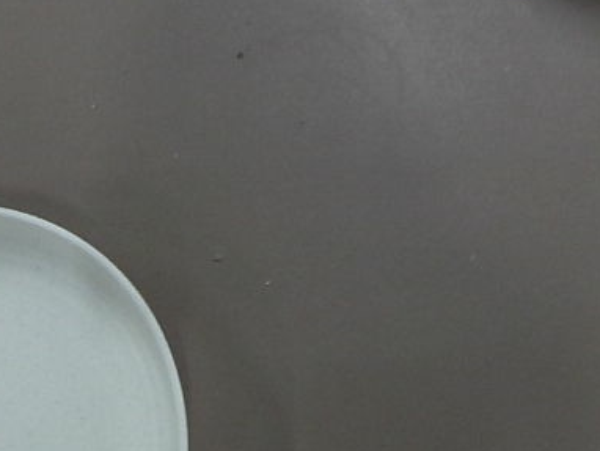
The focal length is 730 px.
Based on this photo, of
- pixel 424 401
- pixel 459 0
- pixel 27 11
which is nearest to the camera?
pixel 424 401

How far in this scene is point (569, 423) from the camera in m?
0.289

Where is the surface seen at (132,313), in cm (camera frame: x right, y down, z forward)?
(-6.8, 3.6, 30.1)

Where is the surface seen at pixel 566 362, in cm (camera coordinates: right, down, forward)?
(10.6, 5.4, 29.3)

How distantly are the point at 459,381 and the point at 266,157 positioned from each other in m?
0.124

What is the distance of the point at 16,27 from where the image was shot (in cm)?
34.4

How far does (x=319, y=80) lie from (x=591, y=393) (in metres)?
0.172

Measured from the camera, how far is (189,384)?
30.9cm

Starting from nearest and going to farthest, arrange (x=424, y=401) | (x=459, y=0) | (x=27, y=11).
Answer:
(x=424, y=401)
(x=459, y=0)
(x=27, y=11)

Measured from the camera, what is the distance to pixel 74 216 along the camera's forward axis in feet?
1.071

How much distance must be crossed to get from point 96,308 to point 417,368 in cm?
13.6

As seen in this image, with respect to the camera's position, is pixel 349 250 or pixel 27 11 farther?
pixel 27 11

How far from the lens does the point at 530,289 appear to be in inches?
11.77

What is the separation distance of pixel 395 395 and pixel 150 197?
13.5 cm

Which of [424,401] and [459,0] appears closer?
[424,401]

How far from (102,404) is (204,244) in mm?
78

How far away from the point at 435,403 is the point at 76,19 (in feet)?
0.779

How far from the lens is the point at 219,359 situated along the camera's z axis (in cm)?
30.9

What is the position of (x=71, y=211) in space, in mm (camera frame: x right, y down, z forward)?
(-102, -6, 327)

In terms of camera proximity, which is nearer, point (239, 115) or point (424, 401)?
point (424, 401)

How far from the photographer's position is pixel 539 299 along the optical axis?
0.298 metres

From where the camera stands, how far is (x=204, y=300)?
31.3 cm

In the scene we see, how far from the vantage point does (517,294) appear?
0.981ft
